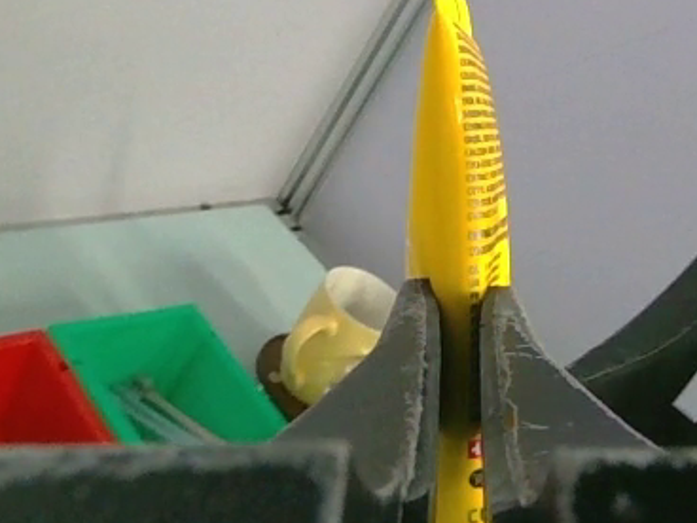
Along the camera's viewing axis, pixel (x=660, y=78) is 0.761 metres out.
Pixel (x=309, y=230) and pixel (x=464, y=336) sit about 0.929 metres from each other.
The image puts pixel (x=232, y=311) at a depth of 0.820 metres.
Between pixel (x=309, y=230) and pixel (x=258, y=12), the one that comes first in depth is pixel (x=258, y=12).
